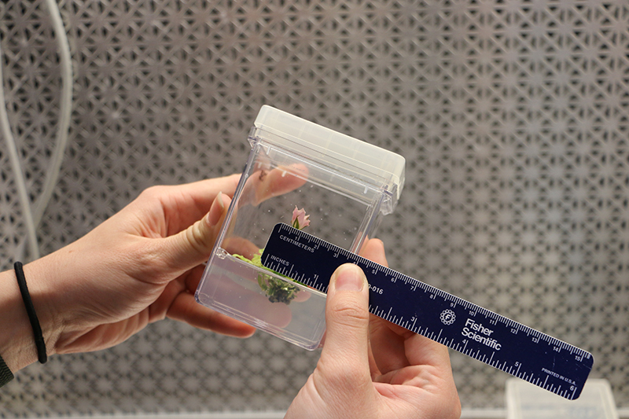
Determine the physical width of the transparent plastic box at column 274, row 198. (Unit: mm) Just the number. 64
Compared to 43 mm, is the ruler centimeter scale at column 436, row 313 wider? No.
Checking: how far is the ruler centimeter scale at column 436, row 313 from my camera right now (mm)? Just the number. 239
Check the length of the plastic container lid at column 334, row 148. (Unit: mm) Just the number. 72
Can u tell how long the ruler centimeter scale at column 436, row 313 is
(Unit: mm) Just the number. 156
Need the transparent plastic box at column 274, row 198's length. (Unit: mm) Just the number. 100
